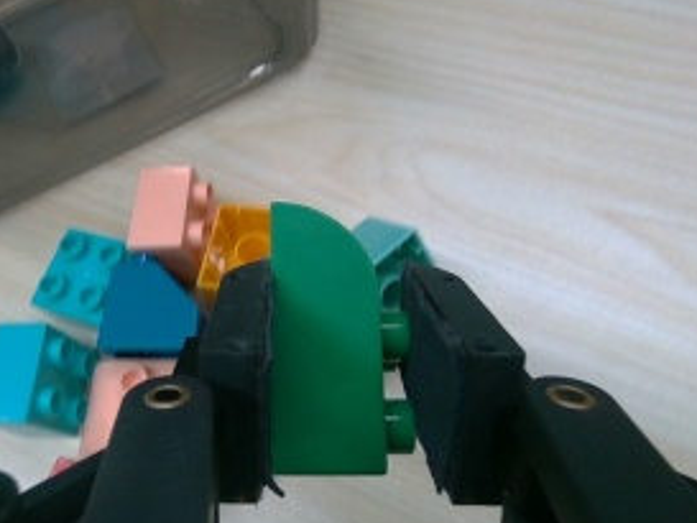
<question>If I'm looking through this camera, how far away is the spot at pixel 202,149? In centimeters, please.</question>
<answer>23.1</answer>
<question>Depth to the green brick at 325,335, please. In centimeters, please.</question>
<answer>9.4</answer>
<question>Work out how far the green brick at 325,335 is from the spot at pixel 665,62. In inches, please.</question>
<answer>8.3</answer>
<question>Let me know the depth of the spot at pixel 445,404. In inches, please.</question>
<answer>3.1</answer>
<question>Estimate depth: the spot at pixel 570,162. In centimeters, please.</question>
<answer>21.8</answer>
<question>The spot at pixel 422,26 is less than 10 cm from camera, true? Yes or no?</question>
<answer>no</answer>
